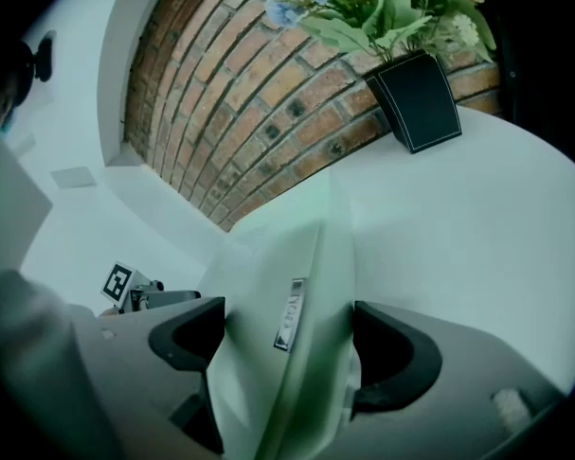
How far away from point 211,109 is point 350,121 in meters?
0.327

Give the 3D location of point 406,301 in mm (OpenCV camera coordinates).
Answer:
(86, 51, 79)

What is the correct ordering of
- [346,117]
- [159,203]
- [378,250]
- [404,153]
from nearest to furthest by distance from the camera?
[378,250], [404,153], [346,117], [159,203]

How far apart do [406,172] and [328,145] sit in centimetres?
19.2

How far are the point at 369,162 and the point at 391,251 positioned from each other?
0.576ft

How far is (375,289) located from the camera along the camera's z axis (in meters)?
0.102

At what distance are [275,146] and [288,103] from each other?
0.102 meters

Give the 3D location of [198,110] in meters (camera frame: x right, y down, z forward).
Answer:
(-0.233, -0.316, 0.273)

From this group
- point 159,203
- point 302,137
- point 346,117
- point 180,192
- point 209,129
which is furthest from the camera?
point 180,192

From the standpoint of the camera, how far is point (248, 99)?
0.799 feet

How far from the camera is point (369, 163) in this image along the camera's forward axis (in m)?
0.210

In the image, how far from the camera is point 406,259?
96 mm

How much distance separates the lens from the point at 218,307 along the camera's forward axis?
0.225ft

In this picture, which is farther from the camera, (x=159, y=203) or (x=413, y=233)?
(x=159, y=203)

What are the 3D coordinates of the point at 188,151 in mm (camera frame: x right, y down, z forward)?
(-324, -256, 376)

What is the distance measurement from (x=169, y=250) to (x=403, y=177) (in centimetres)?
72.2

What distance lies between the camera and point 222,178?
42.7 centimetres

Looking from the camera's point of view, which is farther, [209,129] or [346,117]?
[209,129]

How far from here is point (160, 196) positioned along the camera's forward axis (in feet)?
1.600

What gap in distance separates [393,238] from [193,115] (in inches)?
19.95

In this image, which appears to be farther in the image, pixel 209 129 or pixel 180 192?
pixel 180 192

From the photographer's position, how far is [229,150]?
34.7 cm

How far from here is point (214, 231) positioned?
2.076ft
